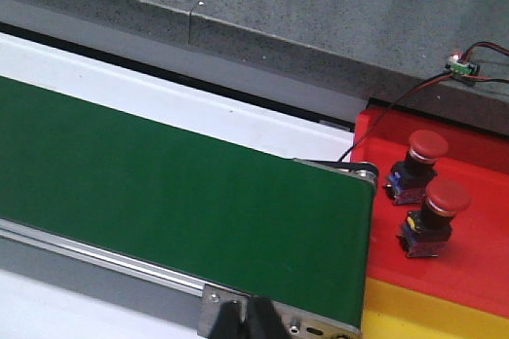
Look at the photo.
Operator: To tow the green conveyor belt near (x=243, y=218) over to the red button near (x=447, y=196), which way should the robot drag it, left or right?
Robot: right
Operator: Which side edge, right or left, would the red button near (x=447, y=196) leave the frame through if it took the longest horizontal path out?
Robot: left
